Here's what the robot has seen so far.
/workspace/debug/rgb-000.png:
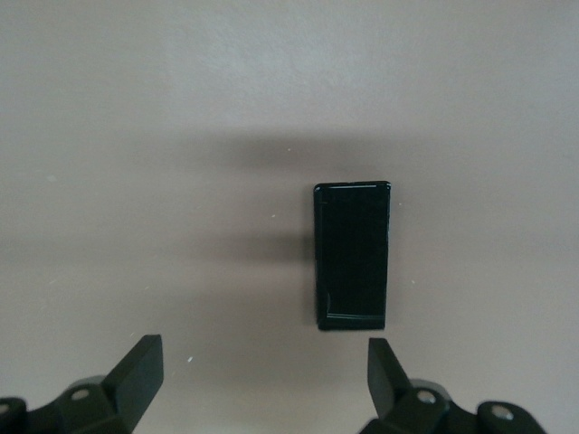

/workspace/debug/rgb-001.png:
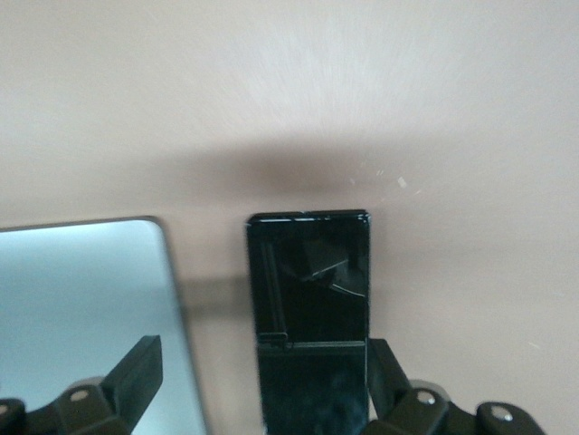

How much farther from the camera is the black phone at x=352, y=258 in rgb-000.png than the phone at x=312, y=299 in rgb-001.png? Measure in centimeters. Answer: 14.8 cm
